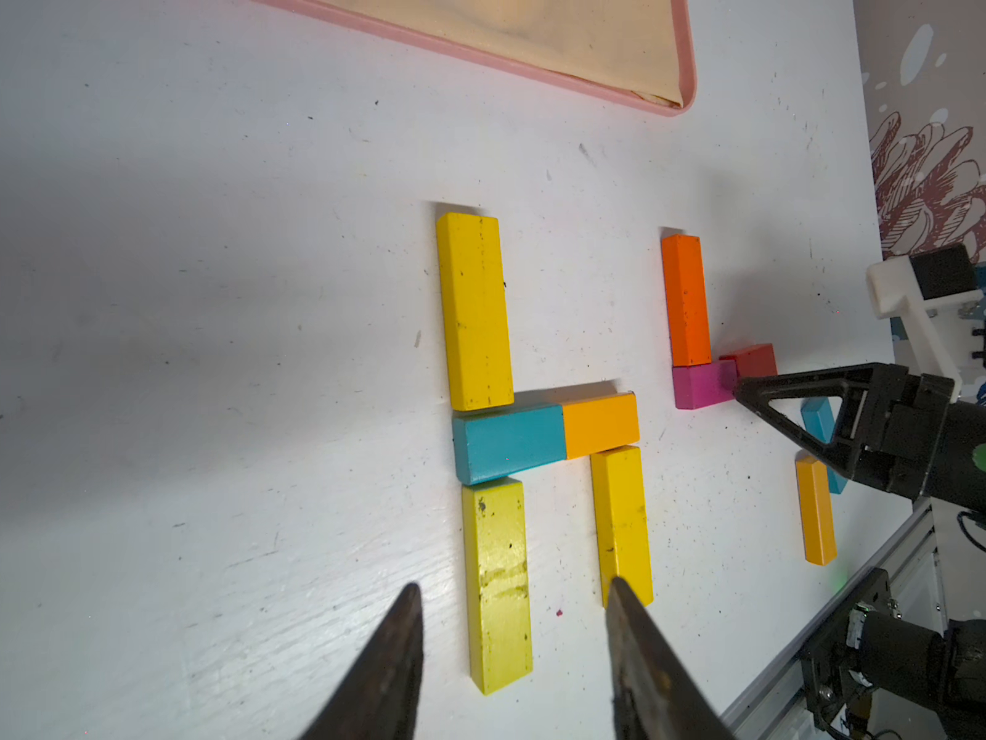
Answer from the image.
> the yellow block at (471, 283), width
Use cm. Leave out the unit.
3.2
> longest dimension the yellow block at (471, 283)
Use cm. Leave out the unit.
8.9
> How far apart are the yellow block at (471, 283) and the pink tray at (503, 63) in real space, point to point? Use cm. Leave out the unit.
12.2
